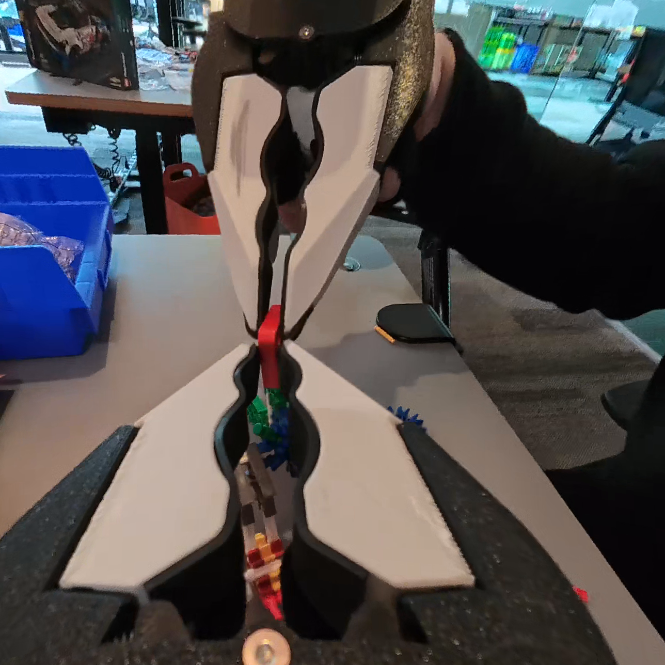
From the camera's viewpoint, is the point at (x=517, y=550) closer in than the point at (x=283, y=577)?
[a] Yes [b] No
a
camera to the point at (x=1, y=50) distance pls
[a] 7990mm [b] 4459mm
b
Depth reading at the point at (x=638, y=107)?
[a] 2935mm [b] 4140mm
a
Say how far the point at (x=283, y=577) is from the point at (x=500, y=157).
[a] 280mm [b] 131mm [c] 191mm [d] 89mm
a
Depth of the point at (x=159, y=360) from the viewer?
[a] 334mm [b] 476mm
a
What depth does the camera see the point at (x=500, y=157) at?
[a] 166mm [b] 291mm
b
